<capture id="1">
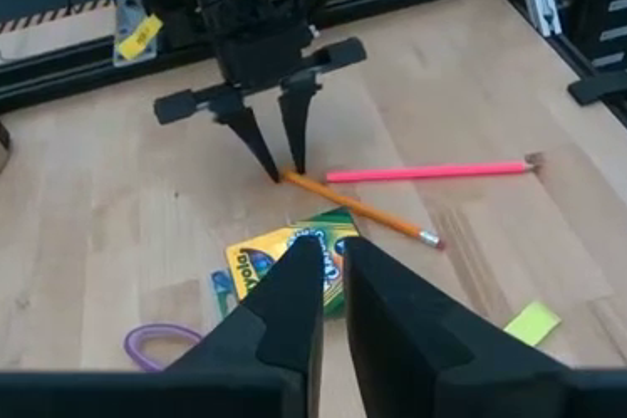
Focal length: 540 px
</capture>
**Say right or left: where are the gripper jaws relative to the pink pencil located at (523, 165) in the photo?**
Left.

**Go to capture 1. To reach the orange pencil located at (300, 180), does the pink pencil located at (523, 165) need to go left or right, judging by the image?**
Left.

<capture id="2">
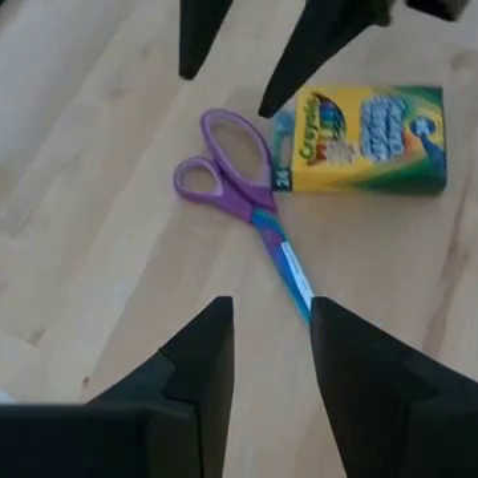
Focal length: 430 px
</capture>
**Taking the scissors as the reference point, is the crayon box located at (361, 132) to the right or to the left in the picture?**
Right.

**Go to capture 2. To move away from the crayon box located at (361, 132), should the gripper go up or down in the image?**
Down.

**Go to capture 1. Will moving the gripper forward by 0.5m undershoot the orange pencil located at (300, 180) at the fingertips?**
No.

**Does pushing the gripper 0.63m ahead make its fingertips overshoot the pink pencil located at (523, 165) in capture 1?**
Yes.

